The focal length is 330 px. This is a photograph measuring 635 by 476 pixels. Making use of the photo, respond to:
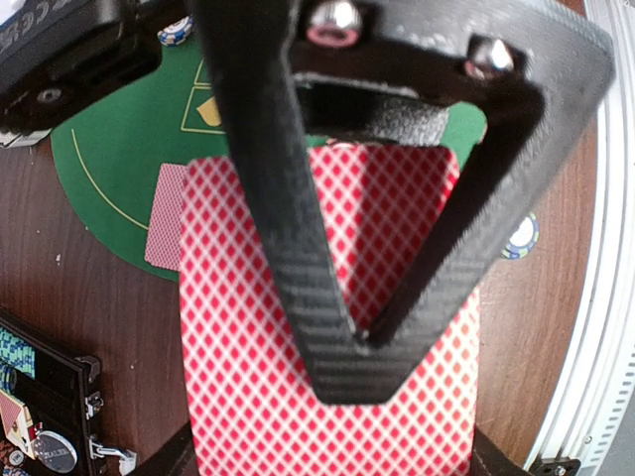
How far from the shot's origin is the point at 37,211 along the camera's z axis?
278 millimetres

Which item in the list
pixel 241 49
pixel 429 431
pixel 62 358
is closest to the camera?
pixel 241 49

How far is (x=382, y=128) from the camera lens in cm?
9.2

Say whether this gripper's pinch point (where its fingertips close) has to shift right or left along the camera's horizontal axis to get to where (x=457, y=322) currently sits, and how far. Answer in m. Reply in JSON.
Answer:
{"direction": "right", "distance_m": 0.026}

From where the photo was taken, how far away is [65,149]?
0.271 m

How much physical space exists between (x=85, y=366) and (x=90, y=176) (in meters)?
0.187

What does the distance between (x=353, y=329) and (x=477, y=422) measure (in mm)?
287

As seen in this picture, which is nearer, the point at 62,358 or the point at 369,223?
the point at 369,223

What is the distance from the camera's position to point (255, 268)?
0.067 metres

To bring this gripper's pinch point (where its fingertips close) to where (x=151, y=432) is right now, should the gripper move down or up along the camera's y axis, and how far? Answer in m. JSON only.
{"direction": "down", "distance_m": 0.137}

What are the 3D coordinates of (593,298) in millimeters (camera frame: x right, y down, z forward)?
(261, 50, 251)

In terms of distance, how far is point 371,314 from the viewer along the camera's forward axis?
0.062 meters

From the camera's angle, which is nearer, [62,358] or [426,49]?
[426,49]

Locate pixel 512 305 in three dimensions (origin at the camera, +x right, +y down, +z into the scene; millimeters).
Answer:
(162, 50, 257)

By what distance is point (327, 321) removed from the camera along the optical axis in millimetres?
51

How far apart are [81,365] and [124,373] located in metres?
0.045

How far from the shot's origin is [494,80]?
0.042m

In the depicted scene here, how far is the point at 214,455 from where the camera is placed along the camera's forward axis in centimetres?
6.2

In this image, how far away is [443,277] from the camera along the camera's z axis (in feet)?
0.167

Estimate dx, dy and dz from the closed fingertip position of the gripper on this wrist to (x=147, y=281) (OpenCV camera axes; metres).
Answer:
(-0.162, -0.023, 0.178)

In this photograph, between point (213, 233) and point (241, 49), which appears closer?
point (241, 49)

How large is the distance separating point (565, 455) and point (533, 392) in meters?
0.113

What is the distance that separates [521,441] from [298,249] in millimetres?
351

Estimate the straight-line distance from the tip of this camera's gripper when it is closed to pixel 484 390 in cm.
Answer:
23.1

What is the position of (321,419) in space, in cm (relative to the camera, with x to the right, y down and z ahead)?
(-0.1, 3.5, 6.2)

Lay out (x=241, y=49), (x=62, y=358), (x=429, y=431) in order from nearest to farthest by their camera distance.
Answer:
1. (x=241, y=49)
2. (x=429, y=431)
3. (x=62, y=358)

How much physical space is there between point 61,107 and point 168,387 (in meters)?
0.275
